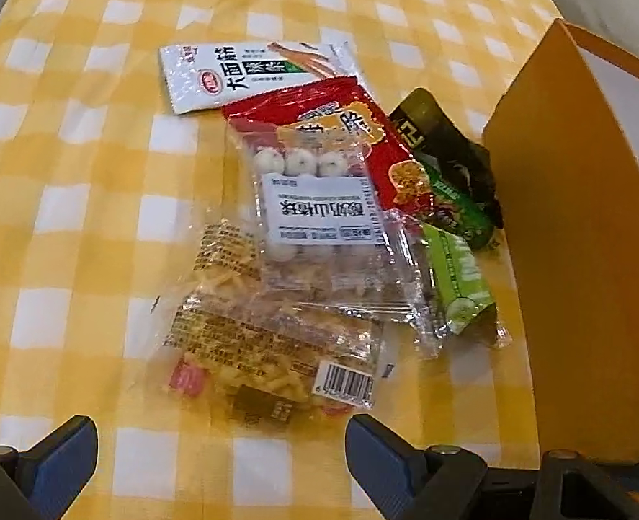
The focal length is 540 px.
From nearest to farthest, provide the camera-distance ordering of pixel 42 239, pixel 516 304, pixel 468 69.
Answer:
pixel 42 239, pixel 516 304, pixel 468 69

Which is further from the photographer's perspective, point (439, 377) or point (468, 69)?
point (468, 69)

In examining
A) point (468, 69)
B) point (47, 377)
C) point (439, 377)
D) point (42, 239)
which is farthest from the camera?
point (468, 69)

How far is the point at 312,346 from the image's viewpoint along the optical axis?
0.735 feet

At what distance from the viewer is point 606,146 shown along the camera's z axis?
24.9 cm

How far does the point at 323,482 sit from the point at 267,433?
0.034 metres

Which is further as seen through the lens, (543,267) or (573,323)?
(543,267)

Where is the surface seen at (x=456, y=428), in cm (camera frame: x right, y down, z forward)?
(7.2, 8.3, 25.8)

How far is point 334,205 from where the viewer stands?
24.9 centimetres

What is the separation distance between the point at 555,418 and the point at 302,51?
0.280 metres

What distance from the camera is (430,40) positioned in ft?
1.424

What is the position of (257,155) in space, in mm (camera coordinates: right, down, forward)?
(-30, -52, 263)

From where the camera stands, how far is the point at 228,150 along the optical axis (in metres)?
0.303

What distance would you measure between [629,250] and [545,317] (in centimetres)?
7.2

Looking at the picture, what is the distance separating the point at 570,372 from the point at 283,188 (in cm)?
17.5

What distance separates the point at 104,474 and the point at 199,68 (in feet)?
0.805

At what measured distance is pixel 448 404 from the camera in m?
0.264

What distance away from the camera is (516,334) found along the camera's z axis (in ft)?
0.985

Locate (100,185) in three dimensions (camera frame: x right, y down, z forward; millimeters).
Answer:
(-114, -41, 267)

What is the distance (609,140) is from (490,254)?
0.349 ft

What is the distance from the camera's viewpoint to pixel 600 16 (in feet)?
2.485

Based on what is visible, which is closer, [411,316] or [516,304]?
[411,316]

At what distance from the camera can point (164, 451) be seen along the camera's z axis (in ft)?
0.693
